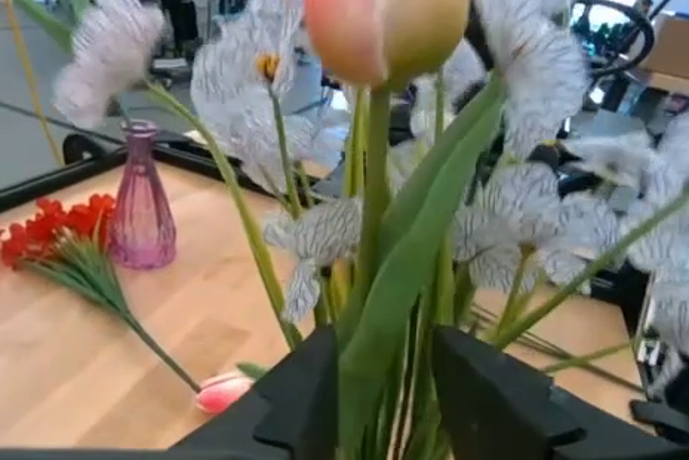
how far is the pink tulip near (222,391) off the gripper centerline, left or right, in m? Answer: 0.096 m to the left.
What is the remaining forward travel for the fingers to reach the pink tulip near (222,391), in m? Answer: 0.208 m.
